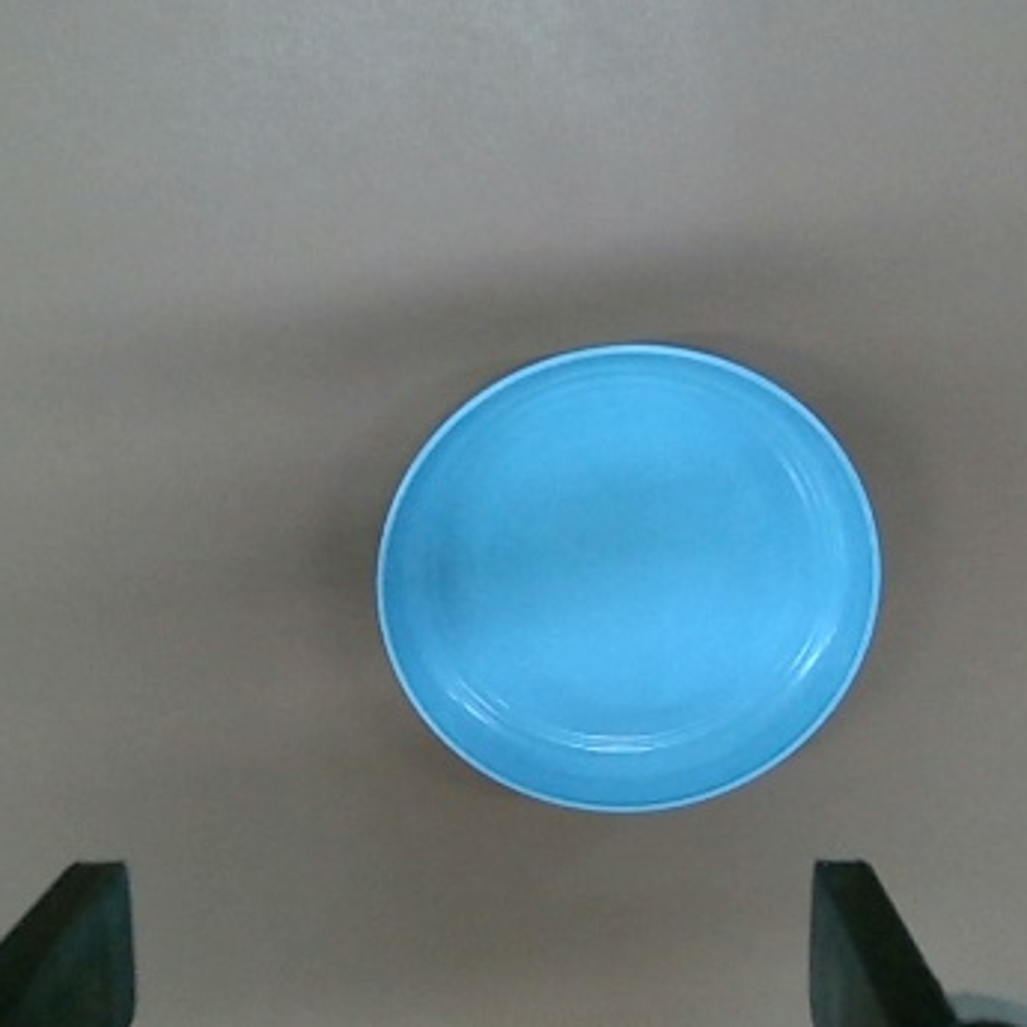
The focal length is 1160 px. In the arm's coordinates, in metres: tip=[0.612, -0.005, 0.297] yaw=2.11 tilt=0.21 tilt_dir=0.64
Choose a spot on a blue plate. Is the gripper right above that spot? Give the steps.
Blue plate: pixel (635, 558)
Going straight down, the gripper lands at: (503, 393)
Gap right in the image ≈ 0.051 m
Gap up in the image ≈ -0.074 m
Image right, in the arm's axes = (cos(yaw), sin(yaw)) = (cos(2.11), sin(2.11)) = (-0.513, 0.858)
Image up, in the arm's axes = (-sin(yaw), cos(yaw)) = (-0.858, -0.513)
Move = gap right × image right + gap up × image up = 0.051 × (-0.513, 0.858) + (-0.074) × (-0.858, -0.513) = (0.037, 0.082) m
Target = tip + move = (0.612, -0.005) + (0.037, 0.082) = (0.649, 0.077) m
Length of the move = √(0.037² + 0.082²) = 0.090 m
Lined up (within 0.02 m)? 0.090 ≥ 0.02, so no
